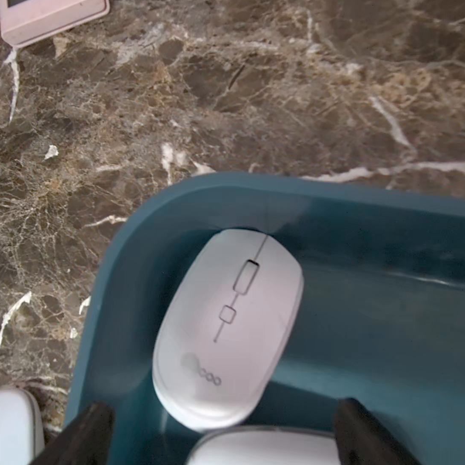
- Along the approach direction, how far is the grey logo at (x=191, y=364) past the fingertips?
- 3.3 centimetres forward.
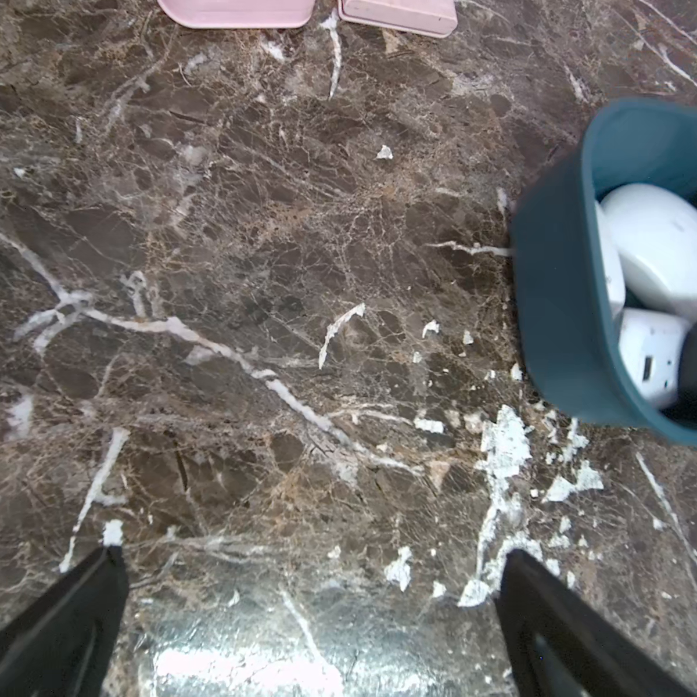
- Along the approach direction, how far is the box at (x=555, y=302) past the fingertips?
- 13.1 centimetres forward.
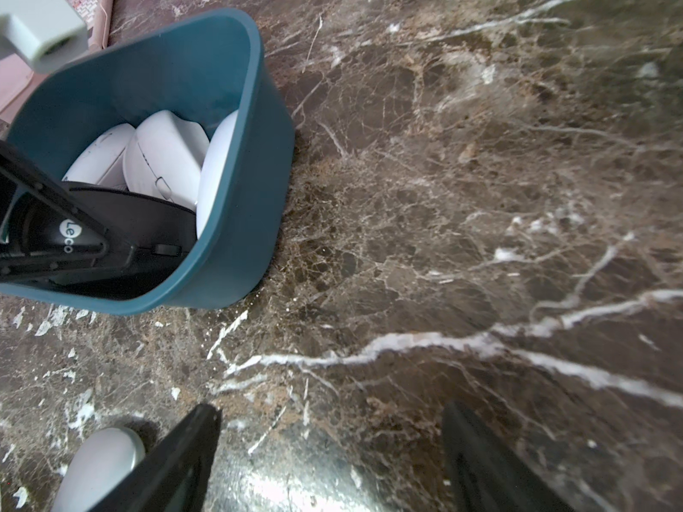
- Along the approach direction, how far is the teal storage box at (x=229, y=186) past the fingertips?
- 5.9 centimetres forward.
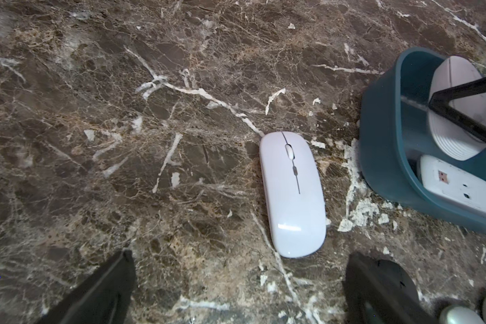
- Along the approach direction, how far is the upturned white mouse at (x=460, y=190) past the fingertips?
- 13.7 centimetres forward.
